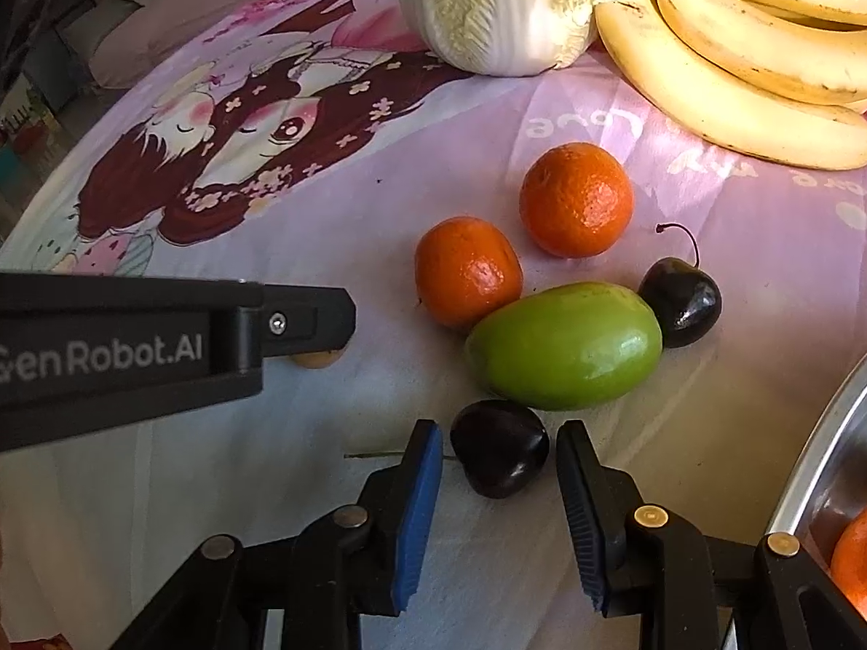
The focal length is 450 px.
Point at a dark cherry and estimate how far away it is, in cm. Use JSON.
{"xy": [499, 448], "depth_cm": 11.5}
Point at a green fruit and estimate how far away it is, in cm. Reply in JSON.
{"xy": [563, 348], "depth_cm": 11.5}
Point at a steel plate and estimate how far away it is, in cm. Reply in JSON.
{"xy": [851, 406], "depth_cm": 8.9}
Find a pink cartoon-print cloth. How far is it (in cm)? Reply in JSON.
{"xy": [341, 209], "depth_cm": 18.5}
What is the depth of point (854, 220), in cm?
14.8
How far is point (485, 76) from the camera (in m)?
0.229
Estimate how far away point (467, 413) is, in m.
0.122
